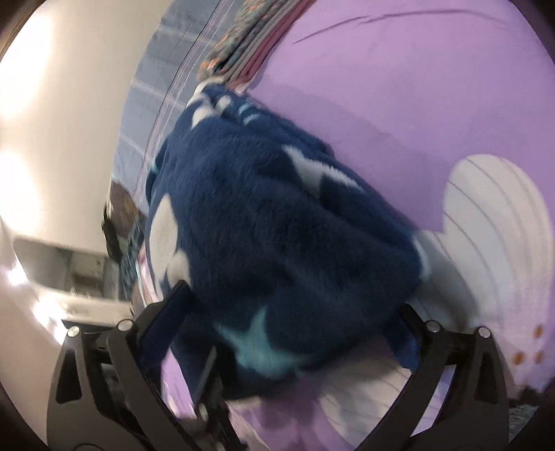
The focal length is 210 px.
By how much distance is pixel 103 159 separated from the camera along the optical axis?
38.50 inches

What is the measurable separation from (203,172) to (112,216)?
58.77 inches

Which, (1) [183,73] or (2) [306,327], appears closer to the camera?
(2) [306,327]

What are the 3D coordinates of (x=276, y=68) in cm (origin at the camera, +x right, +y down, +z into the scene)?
(-0.1, -15.9, 18.0)

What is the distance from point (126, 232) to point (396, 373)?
1557 millimetres

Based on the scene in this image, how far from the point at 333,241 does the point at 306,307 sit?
0.087 feet

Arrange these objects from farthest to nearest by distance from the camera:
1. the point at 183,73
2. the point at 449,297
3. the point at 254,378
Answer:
the point at 183,73 → the point at 254,378 → the point at 449,297

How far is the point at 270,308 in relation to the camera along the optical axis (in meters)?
0.08

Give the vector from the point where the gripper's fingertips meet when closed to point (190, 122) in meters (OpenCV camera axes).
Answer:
(-0.063, -0.108, 0.003)

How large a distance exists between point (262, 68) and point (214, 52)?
2.86 inches

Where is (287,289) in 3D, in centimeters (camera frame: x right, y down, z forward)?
(0.4, 2.5, 7.8)

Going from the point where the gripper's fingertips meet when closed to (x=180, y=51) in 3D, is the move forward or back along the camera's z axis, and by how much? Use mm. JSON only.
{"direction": "forward", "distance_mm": 511}

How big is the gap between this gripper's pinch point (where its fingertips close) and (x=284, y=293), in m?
0.05

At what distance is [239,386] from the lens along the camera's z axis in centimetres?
9.7

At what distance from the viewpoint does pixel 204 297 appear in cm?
9.3

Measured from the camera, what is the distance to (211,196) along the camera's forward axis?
0.286 feet

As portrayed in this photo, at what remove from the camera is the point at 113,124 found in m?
0.86

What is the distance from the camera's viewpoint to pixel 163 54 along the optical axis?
64.2 cm

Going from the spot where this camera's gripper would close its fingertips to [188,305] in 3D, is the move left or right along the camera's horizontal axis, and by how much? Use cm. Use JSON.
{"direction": "left", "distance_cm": 4.5}

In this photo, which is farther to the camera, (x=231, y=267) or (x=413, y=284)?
(x=231, y=267)

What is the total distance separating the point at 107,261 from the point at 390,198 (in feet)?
14.50

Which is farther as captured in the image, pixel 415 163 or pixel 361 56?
pixel 361 56

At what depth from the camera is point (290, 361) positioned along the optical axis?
0.261ft

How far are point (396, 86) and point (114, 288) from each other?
12.736ft

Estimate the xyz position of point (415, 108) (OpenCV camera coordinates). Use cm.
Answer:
(6.4, -5.2, 7.3)

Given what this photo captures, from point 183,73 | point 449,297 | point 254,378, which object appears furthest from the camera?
point 183,73

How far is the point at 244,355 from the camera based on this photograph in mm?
92
